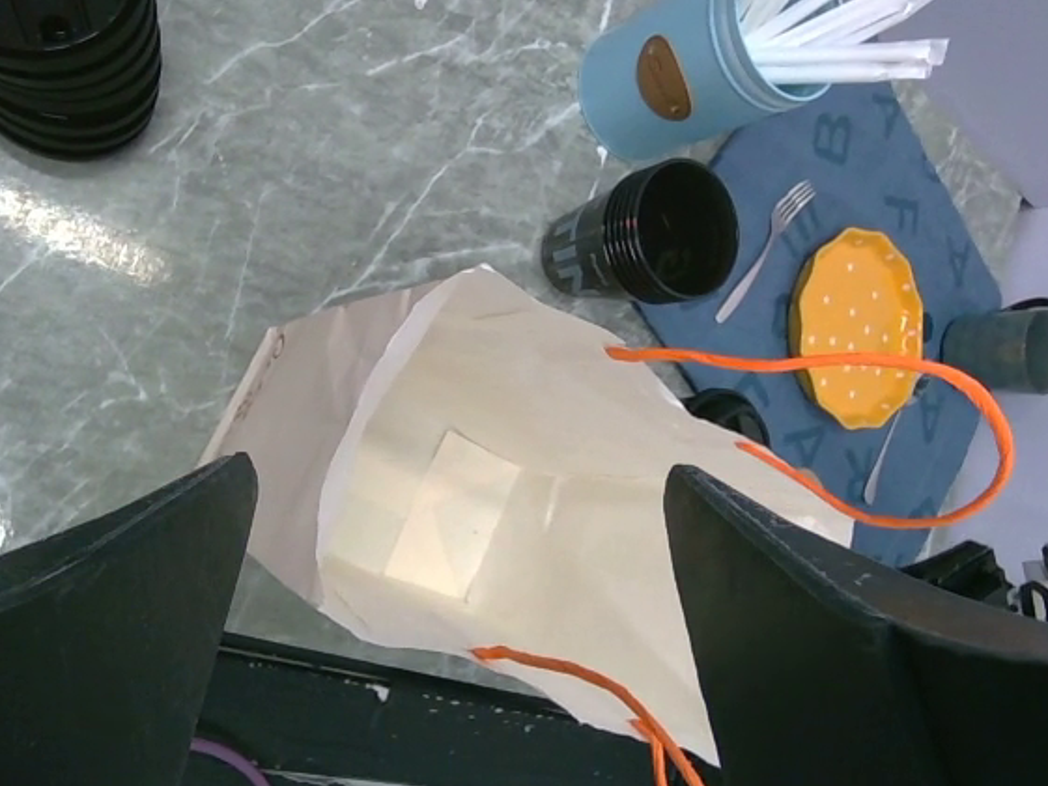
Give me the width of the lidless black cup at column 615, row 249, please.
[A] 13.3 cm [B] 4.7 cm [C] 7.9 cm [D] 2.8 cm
C

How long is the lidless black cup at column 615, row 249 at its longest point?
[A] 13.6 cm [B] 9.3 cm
A

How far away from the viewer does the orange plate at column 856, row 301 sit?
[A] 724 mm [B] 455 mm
A

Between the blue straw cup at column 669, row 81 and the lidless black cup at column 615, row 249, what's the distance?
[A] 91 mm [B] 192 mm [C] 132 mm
C

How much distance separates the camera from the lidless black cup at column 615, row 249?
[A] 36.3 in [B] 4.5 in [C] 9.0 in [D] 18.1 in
D

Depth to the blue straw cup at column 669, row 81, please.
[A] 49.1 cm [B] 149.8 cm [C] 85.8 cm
A

